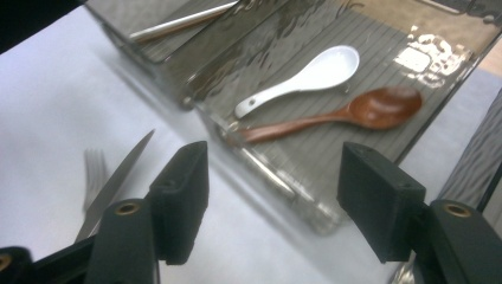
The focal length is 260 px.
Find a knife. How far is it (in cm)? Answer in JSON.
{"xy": [100, 204], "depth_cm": 24.4}
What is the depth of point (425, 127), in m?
0.238
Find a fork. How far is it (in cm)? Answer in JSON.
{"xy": [96, 172], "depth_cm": 26.1}
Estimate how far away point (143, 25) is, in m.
0.338
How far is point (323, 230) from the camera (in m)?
0.199
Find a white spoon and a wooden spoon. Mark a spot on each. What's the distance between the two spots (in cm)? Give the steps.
White spoon: at (329, 69), depth: about 25.7 cm
Wooden spoon: at (380, 109), depth: about 22.7 cm
Offset across the image: about 5.7 cm
Depth offset = 25.7 - 22.7 = 3.0 cm
Straight-line distance = sqrt(offset across the image^2 + depth offset^2) = sqrt(5.7^2 + 3.0^2) = 6.4 cm
